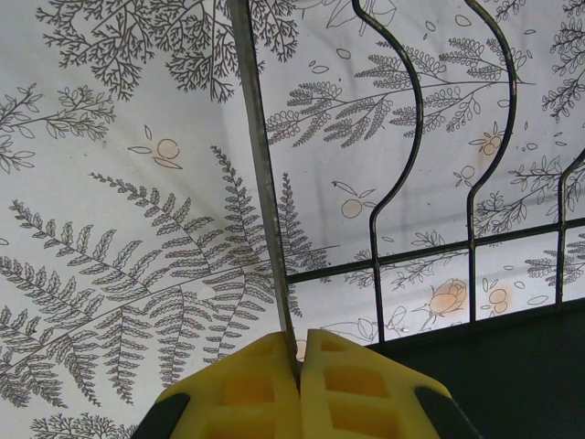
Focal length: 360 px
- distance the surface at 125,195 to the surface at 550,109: 0.17 m
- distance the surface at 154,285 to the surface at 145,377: 0.04 m
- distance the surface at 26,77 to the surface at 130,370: 0.11 m
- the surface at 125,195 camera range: 0.13 m
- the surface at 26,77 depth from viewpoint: 0.11 m
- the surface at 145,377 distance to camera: 0.15 m
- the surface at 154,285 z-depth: 0.14 m
